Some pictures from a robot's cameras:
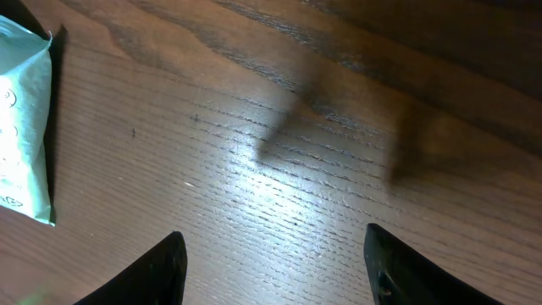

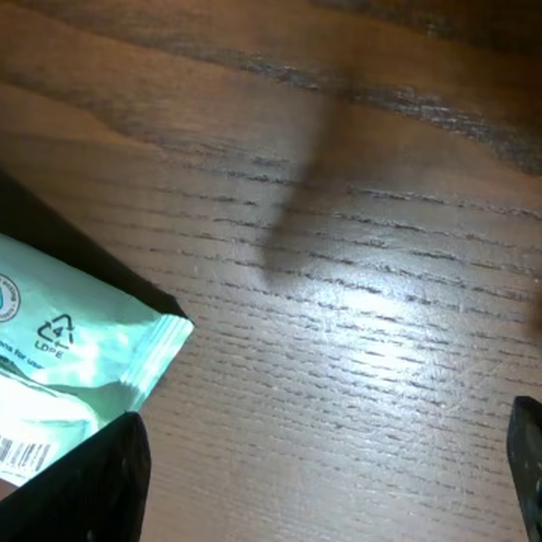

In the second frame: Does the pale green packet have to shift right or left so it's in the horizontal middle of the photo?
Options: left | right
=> right
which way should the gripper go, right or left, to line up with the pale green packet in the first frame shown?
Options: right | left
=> left
